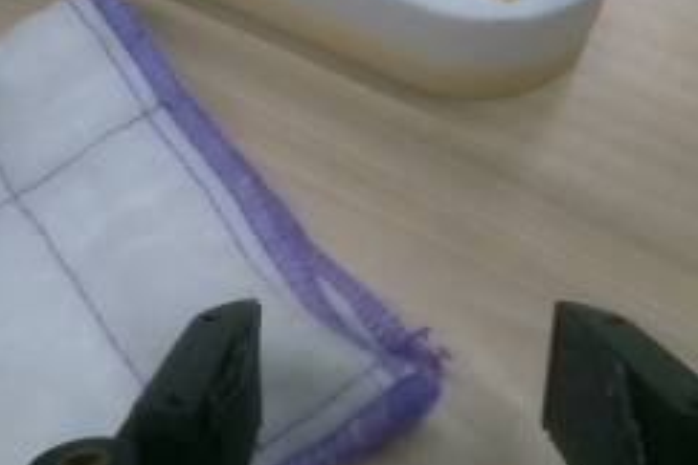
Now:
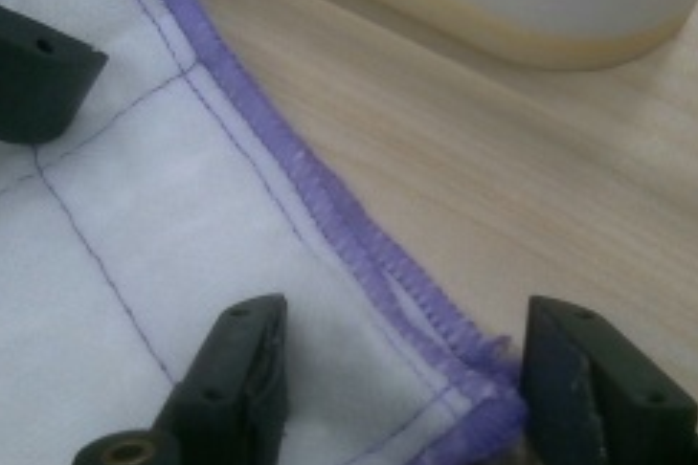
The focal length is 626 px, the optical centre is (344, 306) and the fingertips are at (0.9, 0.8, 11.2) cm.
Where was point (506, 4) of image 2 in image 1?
[420, 45]
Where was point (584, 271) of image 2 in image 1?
[494, 267]
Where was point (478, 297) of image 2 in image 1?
[404, 294]
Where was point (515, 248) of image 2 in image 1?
[435, 250]
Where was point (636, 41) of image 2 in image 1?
[533, 73]
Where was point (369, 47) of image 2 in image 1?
[309, 84]
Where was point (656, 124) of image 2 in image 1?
[554, 142]
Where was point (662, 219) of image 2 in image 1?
[559, 221]
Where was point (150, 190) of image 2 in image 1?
[117, 214]
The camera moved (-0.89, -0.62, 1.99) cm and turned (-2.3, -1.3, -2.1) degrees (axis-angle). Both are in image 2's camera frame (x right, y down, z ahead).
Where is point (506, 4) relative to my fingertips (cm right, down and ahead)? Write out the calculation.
Same point in image 1: (420, 45)
Lens distortion: small
Corrected for the turn = (420, 45) rotated by (2.3, 1.3, 2.1) degrees = (446, 17)
Parallax in x = 446 - 506 = -60 px
Pixels from centre = 446 - 344 = 102 px
Depth = (focal length * move right - pixels from centre * move ahead) / parallax = (626 * (-0.89) - 102 * 1.99) / (-60) = (-557.14 - 202.98) / (-60) = -760.12 / (-60) = 12.7 cm
Right of the camera = (x - centre x) * depth / focal length = (506 - 344) * 12.7 / 626 = 3.3 cm
Down from the camera = (y - centre y) * depth / focal length = (4 - 306) * 12.7 / 626 = -6.1 cm
From the fingertips = (right, down, depth) - fingertips = (3.3, -6.1, 12.7) - (0.9, 0.8, 11.2) = (2.4, -6.9, 1.5) cm
Between the fingers? no
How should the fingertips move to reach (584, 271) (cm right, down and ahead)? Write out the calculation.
Same point in image 1: (494, 267)
Lens distortion: small
Corrected for the turn = (494, 267) rotated by (2.3, 1.3, 2.1) degrees = (511, 247)
Parallax in x = 511 - 584 = -73 px
Pixels from centre = 511 - 344 = 167 px
Depth = (focal length * move right - pixels from centre * move ahead) / parallax = (626 * (-0.89) - 167 * 1.99) / (-73) = (-557.14 - 332.33) / (-73) = -889.47 / (-73) = 12.2 cm
Right of the camera = (x - centre x) * depth / focal length = (584 - 344) * 12.2 / 626 = 4.7 cm
Down from the camera = (y - centre y) * depth / focal length = (271 - 306) * 12.2 / 626 = -0.7 cm
From the fingertips = (right, down, depth) - fingertips = (4.7, -0.7, 12.2) - (0.9, 0.8, 11.2) = (3.8, -1.5, 1.0) cm
Between the fingers? maybe
